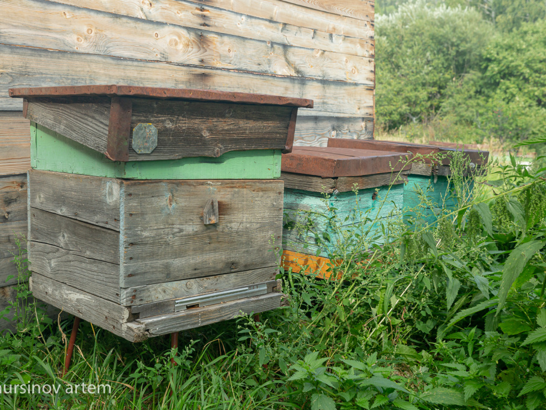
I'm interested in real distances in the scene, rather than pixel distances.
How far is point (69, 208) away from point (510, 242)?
2.55m

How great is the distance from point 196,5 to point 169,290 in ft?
7.13

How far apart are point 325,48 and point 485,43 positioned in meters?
31.3

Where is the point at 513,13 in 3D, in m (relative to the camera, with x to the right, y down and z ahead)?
(20.48, -16.27, 37.11)

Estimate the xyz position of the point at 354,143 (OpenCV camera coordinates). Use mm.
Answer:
(712, -536, 3822)

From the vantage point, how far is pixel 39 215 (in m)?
2.30

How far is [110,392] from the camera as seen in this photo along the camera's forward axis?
6.82 ft

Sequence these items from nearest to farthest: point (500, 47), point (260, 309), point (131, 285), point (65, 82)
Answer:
point (131, 285)
point (260, 309)
point (65, 82)
point (500, 47)

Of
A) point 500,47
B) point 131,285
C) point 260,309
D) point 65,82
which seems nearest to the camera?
point 131,285

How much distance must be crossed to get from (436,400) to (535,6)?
145 feet

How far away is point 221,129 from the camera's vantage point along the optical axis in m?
2.03

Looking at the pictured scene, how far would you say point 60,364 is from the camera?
2425mm

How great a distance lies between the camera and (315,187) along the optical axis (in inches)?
103

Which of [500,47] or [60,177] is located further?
[500,47]

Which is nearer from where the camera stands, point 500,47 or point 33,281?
point 33,281

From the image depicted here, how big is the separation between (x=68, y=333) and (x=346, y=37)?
3.39 metres

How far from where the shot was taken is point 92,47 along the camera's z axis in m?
2.73

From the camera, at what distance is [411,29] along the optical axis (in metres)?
31.5

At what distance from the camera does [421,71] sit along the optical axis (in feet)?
98.4

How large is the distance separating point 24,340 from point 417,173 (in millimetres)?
2732

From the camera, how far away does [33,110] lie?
2213mm

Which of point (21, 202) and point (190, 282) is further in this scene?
point (21, 202)

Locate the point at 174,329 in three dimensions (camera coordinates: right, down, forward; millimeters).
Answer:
(-433, 545, 1941)
